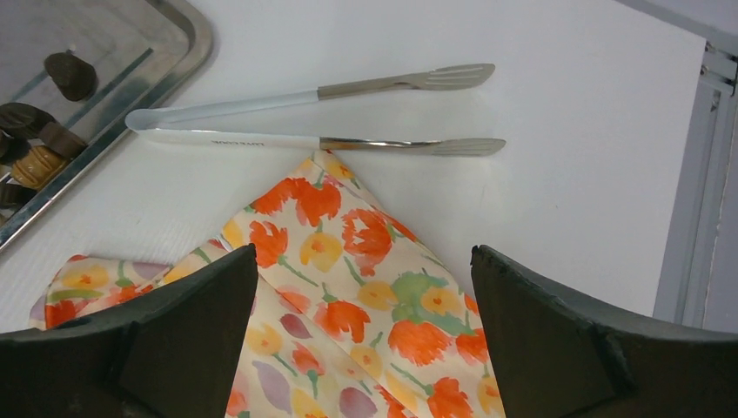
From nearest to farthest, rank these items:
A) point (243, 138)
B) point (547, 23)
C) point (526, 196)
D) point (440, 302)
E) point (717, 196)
1. point (440, 302)
2. point (243, 138)
3. point (526, 196)
4. point (547, 23)
5. point (717, 196)

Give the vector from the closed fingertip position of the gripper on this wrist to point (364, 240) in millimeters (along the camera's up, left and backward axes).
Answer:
(-4, 0, -109)

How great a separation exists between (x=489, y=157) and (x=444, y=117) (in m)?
0.053

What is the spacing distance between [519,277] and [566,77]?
31.7cm

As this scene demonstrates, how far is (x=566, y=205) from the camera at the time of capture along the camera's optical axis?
0.325 meters

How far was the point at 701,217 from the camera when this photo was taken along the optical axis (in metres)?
0.369

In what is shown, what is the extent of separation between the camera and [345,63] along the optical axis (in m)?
0.329

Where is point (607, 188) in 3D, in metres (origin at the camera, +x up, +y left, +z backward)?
(0.019, -0.213, -0.332)

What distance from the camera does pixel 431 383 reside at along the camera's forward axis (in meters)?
0.265

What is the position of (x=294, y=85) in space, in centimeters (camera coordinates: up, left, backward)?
(10.6, 6.2, -32.0)

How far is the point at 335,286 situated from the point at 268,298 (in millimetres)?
51

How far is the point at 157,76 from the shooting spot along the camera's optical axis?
30.8 cm

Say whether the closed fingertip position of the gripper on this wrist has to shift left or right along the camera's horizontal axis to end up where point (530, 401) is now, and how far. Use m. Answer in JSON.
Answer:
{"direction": "right", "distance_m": 0.044}

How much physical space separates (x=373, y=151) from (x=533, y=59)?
0.589ft

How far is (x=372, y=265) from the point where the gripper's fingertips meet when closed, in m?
0.103

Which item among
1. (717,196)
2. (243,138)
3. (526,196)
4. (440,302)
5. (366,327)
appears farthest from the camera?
(717,196)

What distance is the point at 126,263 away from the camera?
0.877 feet

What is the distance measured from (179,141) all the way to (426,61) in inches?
8.70

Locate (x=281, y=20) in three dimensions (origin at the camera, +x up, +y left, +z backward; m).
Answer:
(0.168, 0.076, -0.330)

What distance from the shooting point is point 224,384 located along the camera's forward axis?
0.377 ft

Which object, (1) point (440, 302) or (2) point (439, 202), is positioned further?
(2) point (439, 202)

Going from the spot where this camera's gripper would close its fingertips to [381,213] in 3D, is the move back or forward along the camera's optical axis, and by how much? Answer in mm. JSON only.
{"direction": "forward", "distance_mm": 127}

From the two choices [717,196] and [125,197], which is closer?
[125,197]

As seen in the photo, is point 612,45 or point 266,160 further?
point 612,45

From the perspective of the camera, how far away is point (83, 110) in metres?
0.296

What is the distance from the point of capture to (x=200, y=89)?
0.310 m

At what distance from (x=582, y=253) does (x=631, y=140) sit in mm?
121
